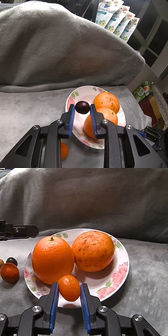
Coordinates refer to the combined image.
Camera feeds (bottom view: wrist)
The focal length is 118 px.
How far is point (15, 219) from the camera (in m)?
0.34
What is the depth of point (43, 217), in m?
0.29
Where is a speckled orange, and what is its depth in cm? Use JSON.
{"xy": [93, 251], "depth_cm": 16.2}
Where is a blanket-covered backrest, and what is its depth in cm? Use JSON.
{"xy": [96, 193], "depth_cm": 21.3}
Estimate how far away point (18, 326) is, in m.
0.06
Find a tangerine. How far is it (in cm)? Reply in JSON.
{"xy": [9, 272], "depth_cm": 19.8}
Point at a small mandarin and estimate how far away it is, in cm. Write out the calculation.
Location: (68, 288)
Edge pixels: (65, 275), (73, 301)
Span in pixels = √((73 − 65)² + (301 − 275)²) = 27 px
Actual span ≈ 2.8 cm
Depth = focal length × actual span / span in pixels = 118 × 2.8 / 27 = 12.2 cm
